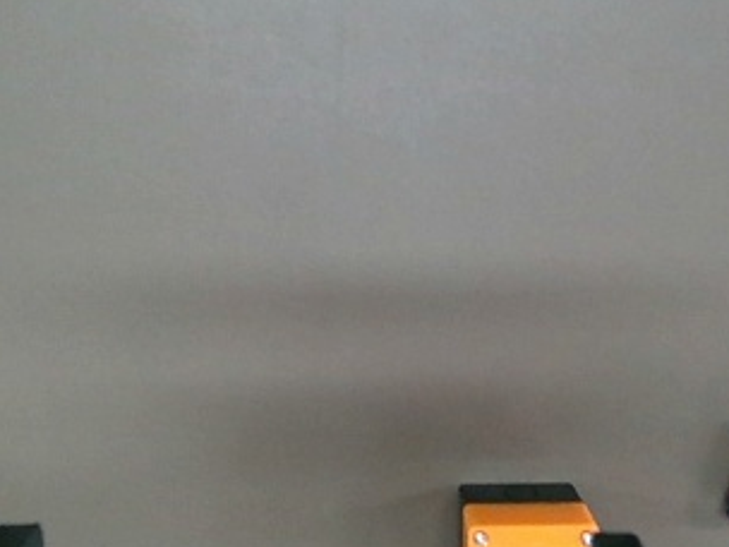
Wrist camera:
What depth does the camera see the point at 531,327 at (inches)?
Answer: Maybe 22.0 inches.
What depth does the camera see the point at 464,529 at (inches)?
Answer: Maybe 21.7 inches.
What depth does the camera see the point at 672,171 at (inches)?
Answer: Maybe 21.4 inches.
